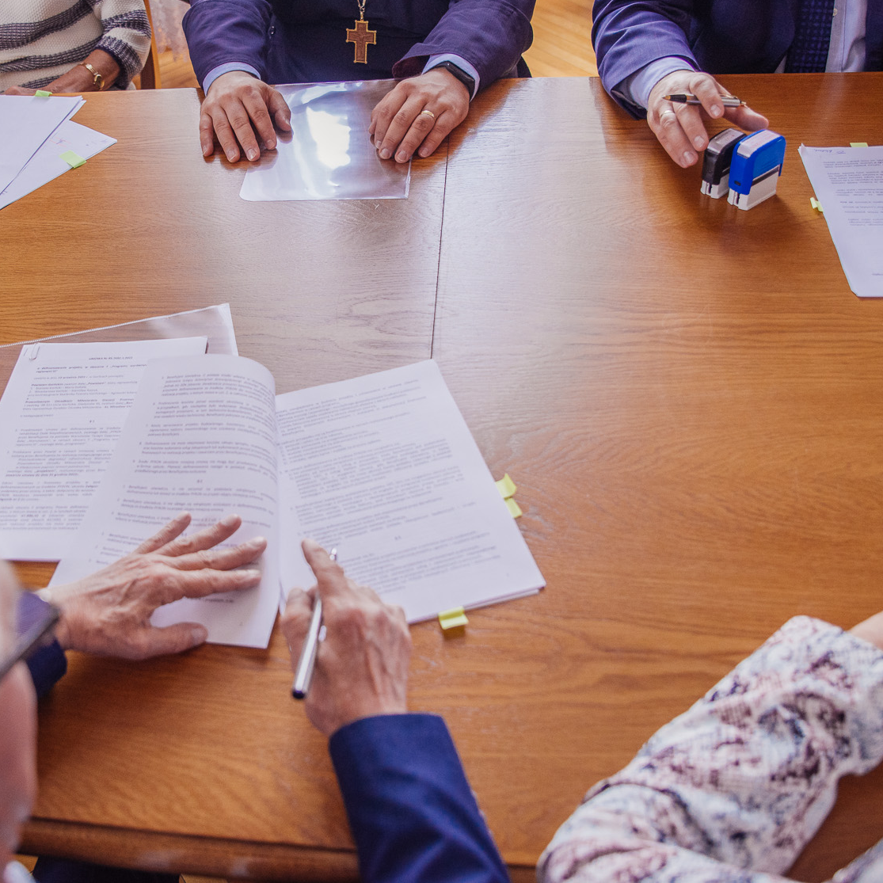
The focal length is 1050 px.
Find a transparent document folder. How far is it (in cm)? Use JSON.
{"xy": [1, 359], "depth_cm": 103.7}
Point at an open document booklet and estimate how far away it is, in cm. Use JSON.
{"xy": [250, 468], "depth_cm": 84.3}
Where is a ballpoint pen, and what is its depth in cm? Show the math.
Location: (310, 646)
Edge pixels: (297, 699), (333, 549)
Apparent span = √((333 − 297)² + (699 − 549)²) = 154 px
Actual span ≈ 10.4 cm
Distance = focal length × actual span / apparent span = 1050 × 10.4 / 154 = 70.9 cm
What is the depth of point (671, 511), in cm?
80.4
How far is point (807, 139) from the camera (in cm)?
116.3
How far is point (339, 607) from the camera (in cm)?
73.3
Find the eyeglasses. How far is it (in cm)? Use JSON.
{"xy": [20, 652], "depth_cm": 49.1}
